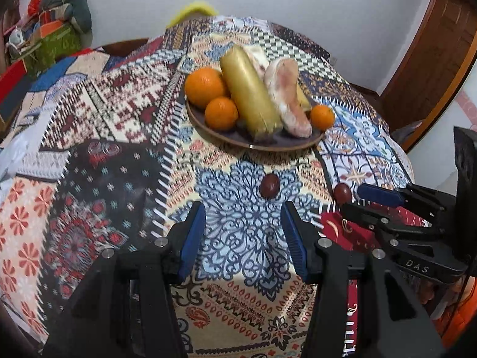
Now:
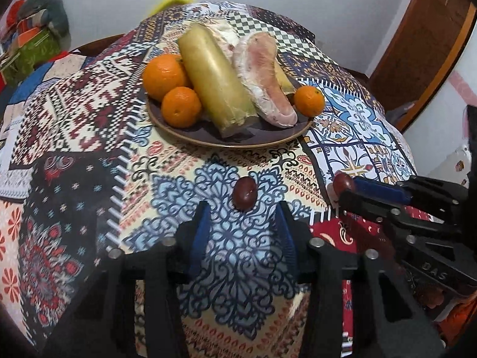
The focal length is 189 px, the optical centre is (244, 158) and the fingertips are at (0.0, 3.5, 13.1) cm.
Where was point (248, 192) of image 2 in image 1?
[273, 184]
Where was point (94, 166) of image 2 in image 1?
[140, 155]
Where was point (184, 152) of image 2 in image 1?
[221, 150]
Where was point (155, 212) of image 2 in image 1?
[197, 196]
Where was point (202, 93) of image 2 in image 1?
[240, 105]
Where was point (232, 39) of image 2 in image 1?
[263, 60]
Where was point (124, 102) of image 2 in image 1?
[165, 103]
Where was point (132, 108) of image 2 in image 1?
[174, 110]
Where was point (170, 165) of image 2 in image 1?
[210, 160]
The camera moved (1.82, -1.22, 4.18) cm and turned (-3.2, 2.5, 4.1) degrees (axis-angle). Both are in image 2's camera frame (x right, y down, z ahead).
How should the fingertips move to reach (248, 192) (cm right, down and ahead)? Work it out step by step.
Match in image 1: (273, 184)
Lens distortion: small
Without the rotation = (273, 184) rotated by (3.2, -2.5, -4.1) degrees = (266, 171)
Parallax in y = 171 - 192 = -21 px
Pixels from centre = 171 - 158 = 13 px
Depth = (focal length × move down - pixels from centre × move ahead) / parallax = (189 × (-1.22) - 13 × 4.18) / (-21) = (-230.58 - 54.34) / (-21) = -284.92 / (-21) = 13.6 cm
Right of the camera = (x - centre x) × depth / focal length = (248 - 244) × 13.6 / 189 = 0.3 cm
Down from the camera = (y - centre y) × depth / focal length = (192 - 158) × 13.6 / 189 = 2.4 cm
From the fingertips = (right, down, depth) - fingertips = (0.3, 2.4, 13.6) - (0.0, 3.5, 13.1) = (0.3, -1.1, 0.5) cm
Is that point where the fingertips would close? maybe
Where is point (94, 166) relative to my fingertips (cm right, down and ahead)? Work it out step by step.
Match in image 1: (140, 155)
Lens distortion: too large to triangulate
Depth by eye ≈ 12.6 cm
Right of the camera ≈ -13.1 cm
Down from the camera ≈ 0.7 cm
From the fingertips = (right, down, depth) - fingertips = (-13.1, 0.7, 12.6) - (0.0, 3.5, 13.1) = (-13.1, -2.8, -0.5) cm
Is that point where the fingertips would close? no
